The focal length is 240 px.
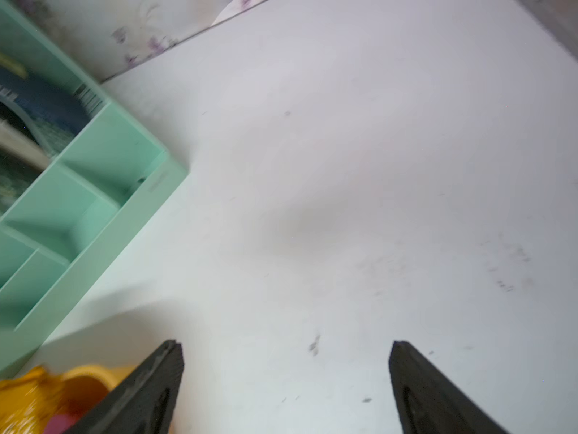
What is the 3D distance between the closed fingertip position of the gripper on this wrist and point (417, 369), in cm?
4.8

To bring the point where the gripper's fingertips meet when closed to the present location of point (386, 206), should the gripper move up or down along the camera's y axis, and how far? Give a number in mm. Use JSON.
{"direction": "up", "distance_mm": 61}

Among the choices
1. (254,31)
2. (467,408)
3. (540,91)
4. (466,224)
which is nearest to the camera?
(467,408)

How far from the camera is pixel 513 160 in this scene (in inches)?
10.16

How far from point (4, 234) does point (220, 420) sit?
0.29 metres

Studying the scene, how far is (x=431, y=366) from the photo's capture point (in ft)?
0.26

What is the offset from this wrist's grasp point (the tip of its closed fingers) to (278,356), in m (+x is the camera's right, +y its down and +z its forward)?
(-0.007, 0.076, 0.143)

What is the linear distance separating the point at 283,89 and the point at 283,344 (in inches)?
11.57

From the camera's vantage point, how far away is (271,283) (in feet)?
0.85

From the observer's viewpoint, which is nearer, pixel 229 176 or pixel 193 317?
pixel 193 317

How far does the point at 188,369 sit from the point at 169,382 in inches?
7.84

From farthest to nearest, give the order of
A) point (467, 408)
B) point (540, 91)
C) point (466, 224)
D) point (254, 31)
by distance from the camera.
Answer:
point (254, 31), point (540, 91), point (466, 224), point (467, 408)

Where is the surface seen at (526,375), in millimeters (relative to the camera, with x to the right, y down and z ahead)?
(193, 120, 208)

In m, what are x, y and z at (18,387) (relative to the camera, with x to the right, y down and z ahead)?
(-0.214, 0.125, 0.182)

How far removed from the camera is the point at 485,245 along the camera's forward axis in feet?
0.78

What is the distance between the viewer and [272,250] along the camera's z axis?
26.9 cm

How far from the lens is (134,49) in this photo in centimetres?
41.4

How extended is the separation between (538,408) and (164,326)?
1.128 feet

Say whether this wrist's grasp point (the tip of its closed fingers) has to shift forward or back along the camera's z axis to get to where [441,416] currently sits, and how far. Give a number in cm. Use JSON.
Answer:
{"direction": "back", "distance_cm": 2.8}

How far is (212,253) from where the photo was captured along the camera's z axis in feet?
0.92

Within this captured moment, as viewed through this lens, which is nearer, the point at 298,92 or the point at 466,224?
the point at 466,224

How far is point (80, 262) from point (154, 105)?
0.772 feet

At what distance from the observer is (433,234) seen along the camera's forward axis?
0.25m

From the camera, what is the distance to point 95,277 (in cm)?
29.4

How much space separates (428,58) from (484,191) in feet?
0.55

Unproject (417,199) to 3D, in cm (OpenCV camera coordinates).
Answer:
(13.2, -1.7, 25.8)

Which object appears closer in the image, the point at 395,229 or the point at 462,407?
the point at 462,407
